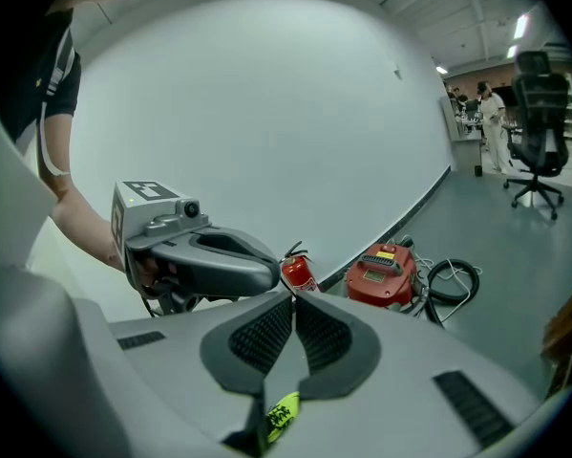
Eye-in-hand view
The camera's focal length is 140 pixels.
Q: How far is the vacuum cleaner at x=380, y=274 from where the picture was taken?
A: 387 mm
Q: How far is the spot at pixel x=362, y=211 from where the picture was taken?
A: 853 mm
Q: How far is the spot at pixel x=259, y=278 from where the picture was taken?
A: 95 mm
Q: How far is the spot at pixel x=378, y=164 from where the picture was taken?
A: 805 mm
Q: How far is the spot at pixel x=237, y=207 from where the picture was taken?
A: 650 mm
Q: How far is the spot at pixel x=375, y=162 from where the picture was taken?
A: 792 mm
